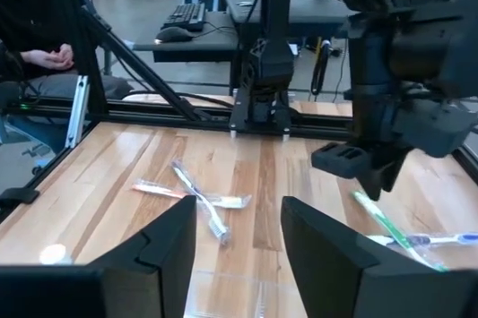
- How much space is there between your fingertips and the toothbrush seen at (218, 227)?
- That's about 297 millimetres.
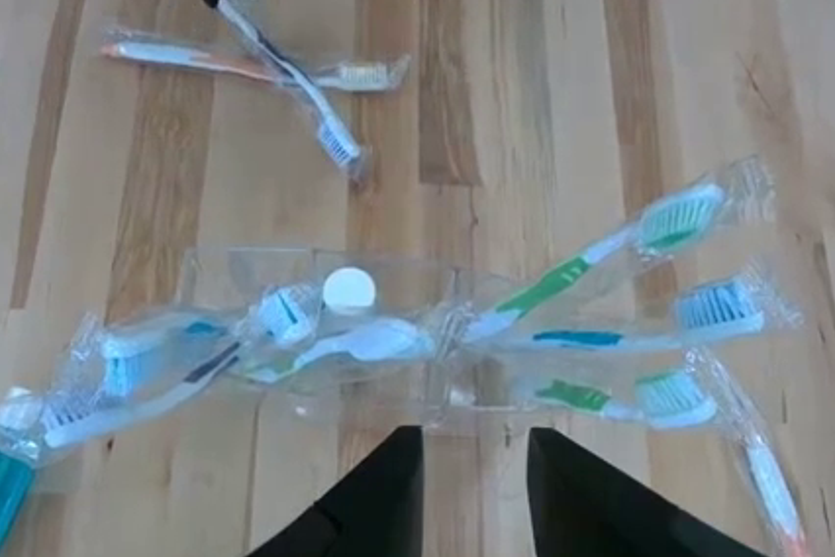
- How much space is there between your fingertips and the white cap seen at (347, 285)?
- That's about 173 millimetres.
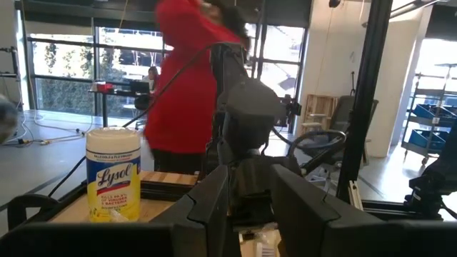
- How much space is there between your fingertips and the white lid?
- That's about 430 millimetres.
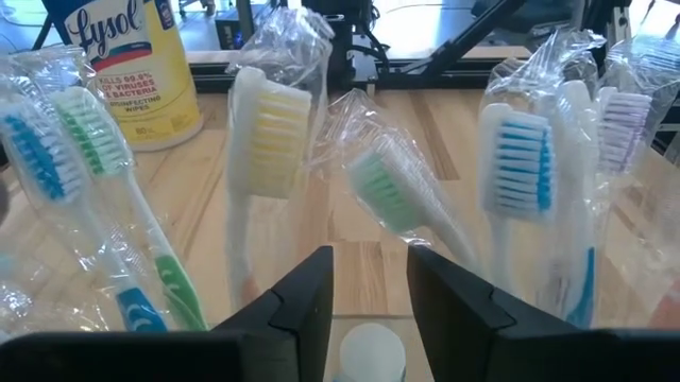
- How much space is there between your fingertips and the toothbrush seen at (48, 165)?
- That's about 97 millimetres.
